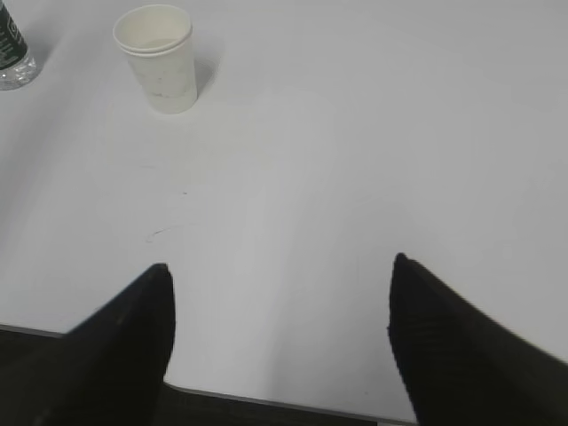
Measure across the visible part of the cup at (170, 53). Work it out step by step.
Actual span: about 6.3 cm
Endpoints: (133, 74), (192, 41)
Span in pixels = sqrt((192 - 133)^2 + (74 - 41)^2) = 68 px
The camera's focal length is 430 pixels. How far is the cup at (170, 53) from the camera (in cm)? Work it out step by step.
Distance = focal length * actual span / span in pixels = 430 * 6.3 / 68 = 39.8 cm
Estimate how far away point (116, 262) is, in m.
0.360
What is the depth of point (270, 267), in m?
0.357
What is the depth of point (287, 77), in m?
0.484
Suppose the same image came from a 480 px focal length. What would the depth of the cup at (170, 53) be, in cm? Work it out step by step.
Distance = focal length * actual span / span in pixels = 480 * 6.3 / 68 = 44.5 cm
